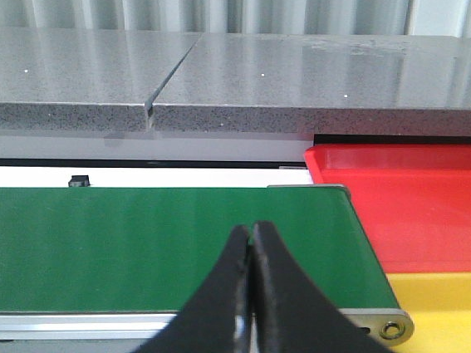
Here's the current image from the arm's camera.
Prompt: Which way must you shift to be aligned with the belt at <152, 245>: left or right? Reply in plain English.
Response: Going by the photo, left.

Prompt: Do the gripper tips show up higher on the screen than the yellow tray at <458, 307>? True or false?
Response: True.

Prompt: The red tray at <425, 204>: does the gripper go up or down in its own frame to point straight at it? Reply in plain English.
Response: Move down.

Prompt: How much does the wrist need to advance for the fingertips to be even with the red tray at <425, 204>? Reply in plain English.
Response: 32.4 centimeters forward.

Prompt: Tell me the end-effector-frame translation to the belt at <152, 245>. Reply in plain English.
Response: The gripper should go 7.2 centimeters left, 10.2 centimeters down and 15.6 centimeters forward.

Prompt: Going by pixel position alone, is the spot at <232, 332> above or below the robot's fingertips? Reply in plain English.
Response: The spot at <232, 332> appears below the robot's fingertips in the photo.

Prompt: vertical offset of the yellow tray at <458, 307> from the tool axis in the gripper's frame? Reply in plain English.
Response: Around 16.4 centimeters down, I think.

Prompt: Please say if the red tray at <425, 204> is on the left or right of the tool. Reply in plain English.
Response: My answer: right.

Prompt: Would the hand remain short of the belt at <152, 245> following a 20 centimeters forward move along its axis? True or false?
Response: False.

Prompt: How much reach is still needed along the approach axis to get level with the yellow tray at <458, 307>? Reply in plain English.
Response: 15.9 centimeters forward.

